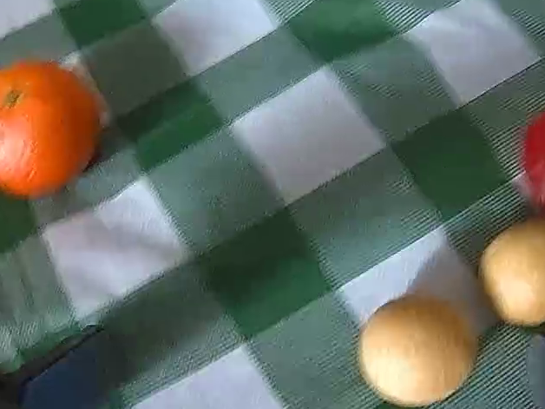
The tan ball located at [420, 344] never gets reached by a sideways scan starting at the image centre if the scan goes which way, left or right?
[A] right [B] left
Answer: B
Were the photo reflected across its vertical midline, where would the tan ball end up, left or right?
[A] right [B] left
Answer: B
